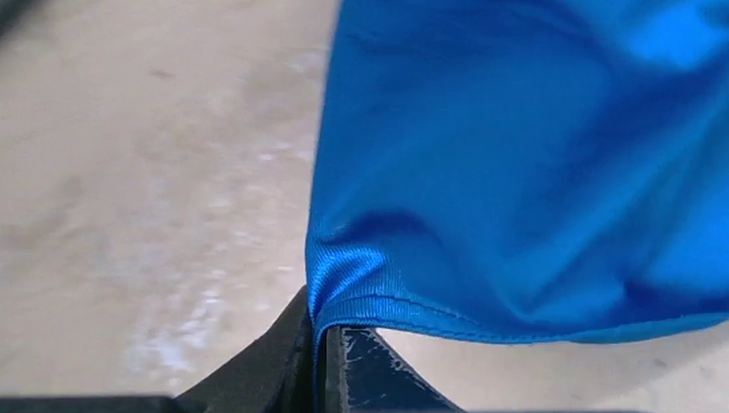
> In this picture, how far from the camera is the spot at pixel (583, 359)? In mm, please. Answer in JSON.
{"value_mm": 290}
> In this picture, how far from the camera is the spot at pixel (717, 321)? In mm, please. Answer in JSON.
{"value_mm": 277}
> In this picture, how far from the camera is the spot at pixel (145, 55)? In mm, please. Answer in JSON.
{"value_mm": 353}
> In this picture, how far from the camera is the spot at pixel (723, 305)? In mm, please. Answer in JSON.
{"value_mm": 270}
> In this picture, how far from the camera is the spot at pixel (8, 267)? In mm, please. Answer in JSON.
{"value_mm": 354}
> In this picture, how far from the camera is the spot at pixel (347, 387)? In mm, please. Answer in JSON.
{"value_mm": 84}
